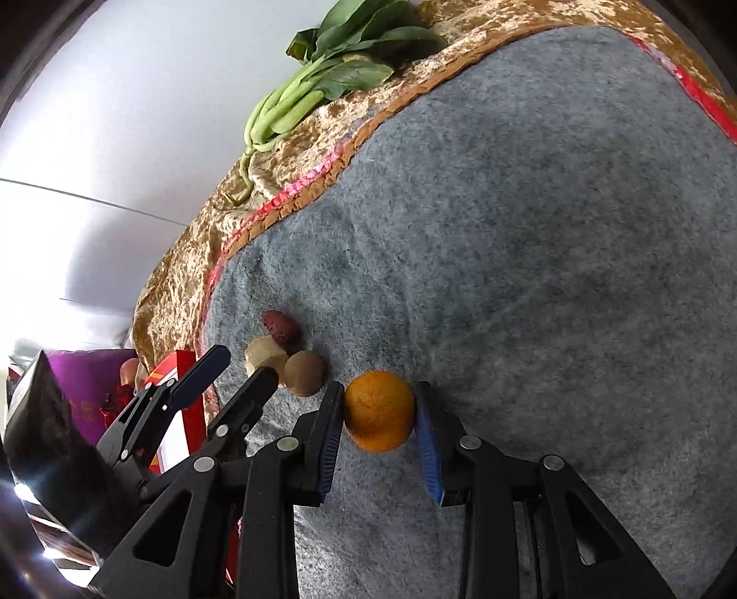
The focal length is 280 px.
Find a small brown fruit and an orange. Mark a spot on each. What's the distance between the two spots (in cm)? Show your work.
Small brown fruit: at (305, 367), depth ~ 15.0 cm
Orange: at (380, 402), depth ~ 10.2 cm
Difference across the image ~ 4.0 cm
Depth difference = 15.0 - 10.2 = 4.8 cm
Distance = sqrt(difference across the image**2 + depth difference**2) = sqrt(4.0**2 + 4.8**2) = 6.2 cm
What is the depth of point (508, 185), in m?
0.094
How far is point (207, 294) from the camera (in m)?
0.237
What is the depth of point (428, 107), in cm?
10.7
